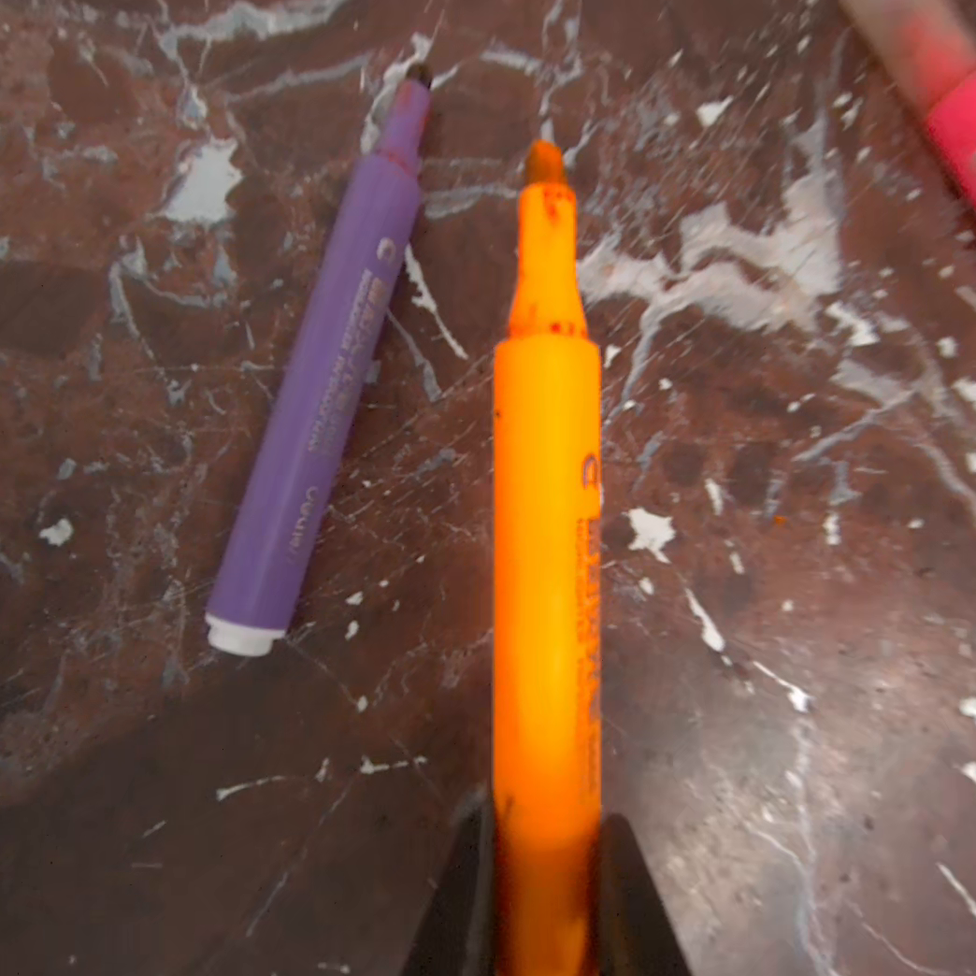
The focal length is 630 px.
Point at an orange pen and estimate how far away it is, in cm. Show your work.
Position in the image: (550, 367)
Edge pixels: (495, 600), (600, 600)
Size in the image = 600 - 495 = 105 px
Actual size ≈ 1.4 cm
Depth = focal length × actual size / size in the image = 630 × 1.4 / 105 = 8.4 cm
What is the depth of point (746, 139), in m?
0.150
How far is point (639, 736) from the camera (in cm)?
13.5
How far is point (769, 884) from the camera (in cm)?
13.3
